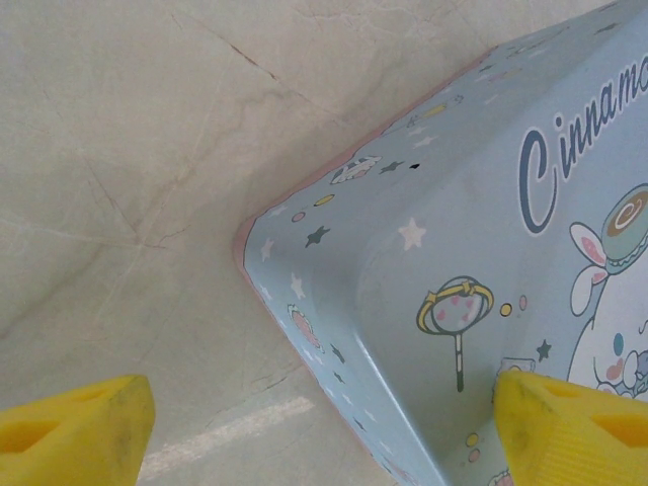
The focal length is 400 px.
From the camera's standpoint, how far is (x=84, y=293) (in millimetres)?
114

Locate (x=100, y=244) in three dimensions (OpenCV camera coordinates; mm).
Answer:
(-63, 0, 115)

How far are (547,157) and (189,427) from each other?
0.13 metres

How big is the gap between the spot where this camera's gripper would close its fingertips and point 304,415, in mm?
71

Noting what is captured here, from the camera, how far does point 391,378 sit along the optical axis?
0.07 meters

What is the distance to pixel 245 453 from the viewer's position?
145 millimetres

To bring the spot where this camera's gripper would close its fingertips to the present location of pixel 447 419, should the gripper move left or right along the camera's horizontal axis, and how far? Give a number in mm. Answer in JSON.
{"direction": "right", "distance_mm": 26}

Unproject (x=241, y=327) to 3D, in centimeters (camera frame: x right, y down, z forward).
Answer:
(-2.7, 2.9, 13.9)

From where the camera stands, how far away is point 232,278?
0.446 feet

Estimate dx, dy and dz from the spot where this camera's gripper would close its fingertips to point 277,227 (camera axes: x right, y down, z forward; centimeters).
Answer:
(-1.2, -4.0, 2.0)

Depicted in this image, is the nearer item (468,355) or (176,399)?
(468,355)

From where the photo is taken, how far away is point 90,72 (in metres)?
0.11

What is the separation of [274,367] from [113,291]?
0.06 meters

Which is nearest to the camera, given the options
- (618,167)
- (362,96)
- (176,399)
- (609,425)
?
(609,425)

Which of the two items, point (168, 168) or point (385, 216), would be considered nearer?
point (385, 216)

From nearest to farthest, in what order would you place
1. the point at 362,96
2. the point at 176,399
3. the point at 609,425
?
1. the point at 609,425
2. the point at 176,399
3. the point at 362,96

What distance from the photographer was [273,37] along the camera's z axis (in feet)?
0.44

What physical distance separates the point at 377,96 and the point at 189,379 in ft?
0.41

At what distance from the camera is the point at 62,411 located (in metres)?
0.07

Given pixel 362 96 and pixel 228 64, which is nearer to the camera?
pixel 228 64

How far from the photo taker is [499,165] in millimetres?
85

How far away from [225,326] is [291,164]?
2.41 inches

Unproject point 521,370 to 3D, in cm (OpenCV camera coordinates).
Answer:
(4.9, 3.0, 9.6)

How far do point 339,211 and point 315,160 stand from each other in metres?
0.06

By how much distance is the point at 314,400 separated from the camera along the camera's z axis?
6.21 inches

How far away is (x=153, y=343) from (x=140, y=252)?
0.03 m

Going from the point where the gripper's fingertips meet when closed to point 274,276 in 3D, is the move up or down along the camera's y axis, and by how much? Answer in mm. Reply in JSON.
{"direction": "up", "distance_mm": 27}
